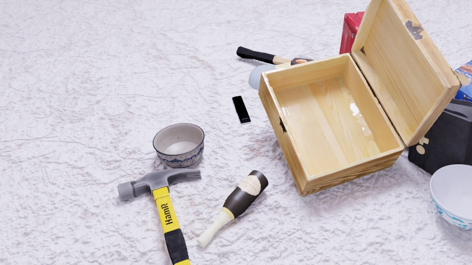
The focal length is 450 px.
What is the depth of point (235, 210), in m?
0.878
